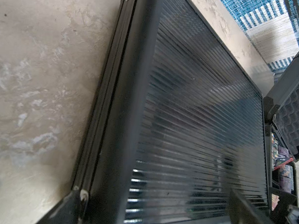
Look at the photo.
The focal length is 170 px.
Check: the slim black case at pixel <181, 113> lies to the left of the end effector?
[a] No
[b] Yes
a
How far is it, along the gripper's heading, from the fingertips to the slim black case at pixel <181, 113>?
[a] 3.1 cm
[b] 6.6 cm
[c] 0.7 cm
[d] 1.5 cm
b
